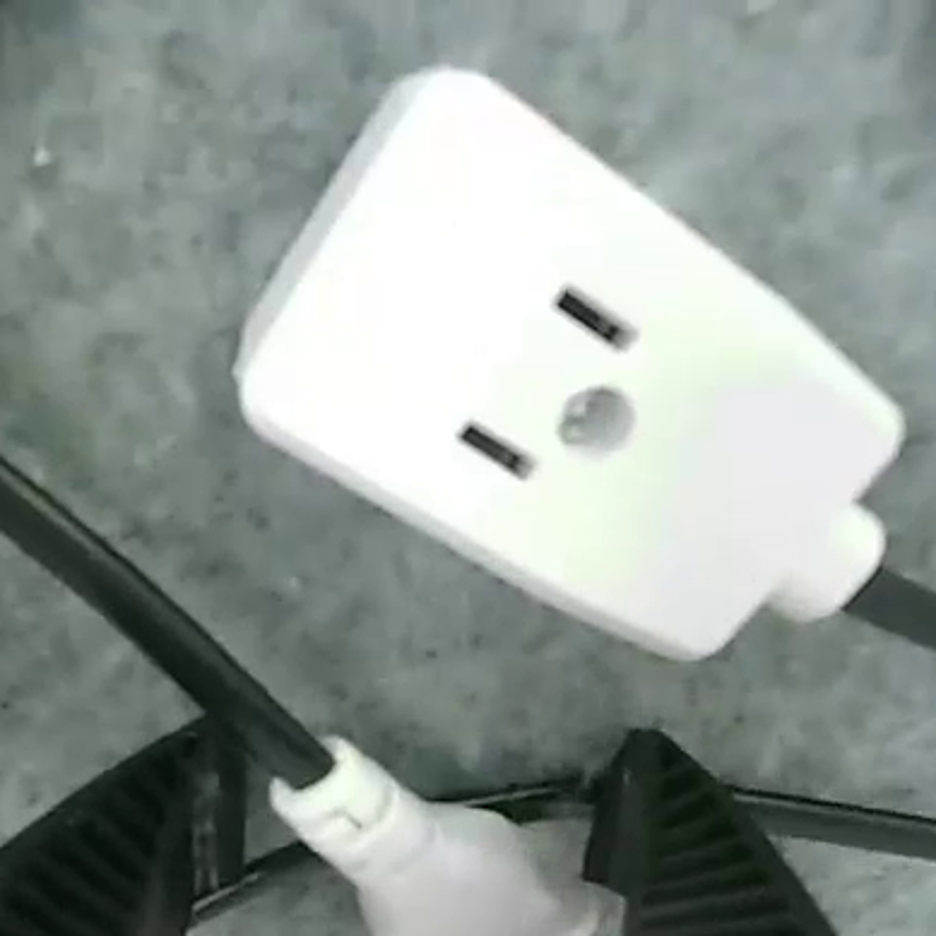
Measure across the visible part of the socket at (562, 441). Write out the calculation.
Real size: about 2.8 cm
Endpoints: (485, 566), (691, 232)
Size in pixels = sqrt((691 - 485)^2 + (566 - 232)^2) = 392 px
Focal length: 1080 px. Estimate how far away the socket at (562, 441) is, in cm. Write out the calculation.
Depth = focal length * real size / size in pixels = 1080 * 2.8 / 392 = 7.7 cm
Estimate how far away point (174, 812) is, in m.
0.11
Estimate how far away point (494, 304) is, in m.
0.08
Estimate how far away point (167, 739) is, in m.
0.11
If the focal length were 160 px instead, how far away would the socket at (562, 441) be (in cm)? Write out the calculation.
Depth = focal length * real size / size in pixels = 160 * 2.8 / 392 = 1.1 cm
